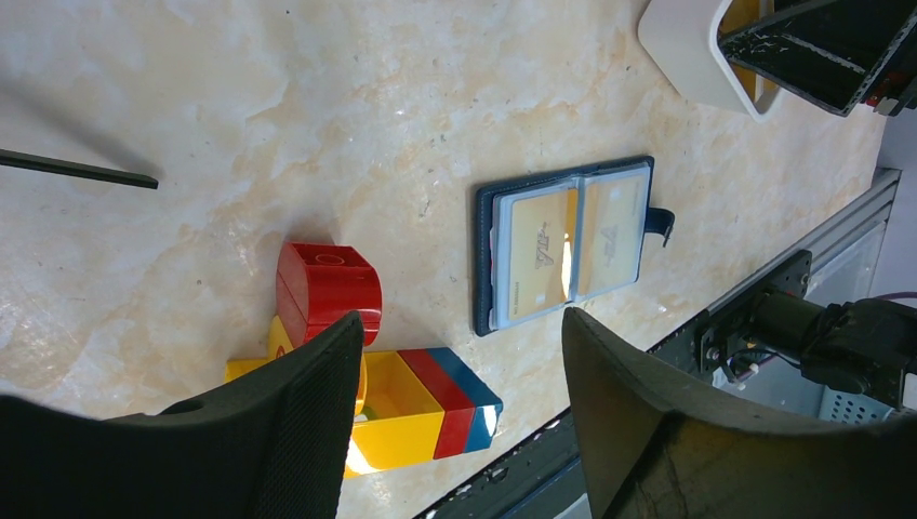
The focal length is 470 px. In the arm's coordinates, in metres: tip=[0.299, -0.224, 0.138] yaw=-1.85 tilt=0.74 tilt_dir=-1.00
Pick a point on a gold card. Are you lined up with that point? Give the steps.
Gold card: pixel (543, 221)
Going straight down, the gripper lands at: (347, 229)
Offset right in the picture ≈ 0.124 m
Offset up in the picture ≈ -0.009 m
Picture right, in the arm's axes = (cos(yaw), sin(yaw)) = (cos(-1.85), sin(-1.85)) = (-0.276, -0.961)
Picture up, in the arm's axes = (-sin(yaw), cos(yaw)) = (0.961, -0.276)
Move = offset right × picture right + offset up × picture up = 0.124 × (-0.276, -0.961) + (-0.009) × (0.961, -0.276) = (-0.043, -0.117) m
Goal = tip + move = (0.299, -0.224) + (-0.043, -0.117) = (0.256, -0.341) m
Distance to move = √((-0.043)² + (-0.117)²) = 0.125 m
Lined up (within 0.02 m)? 0.125 ≥ 0.02, so no
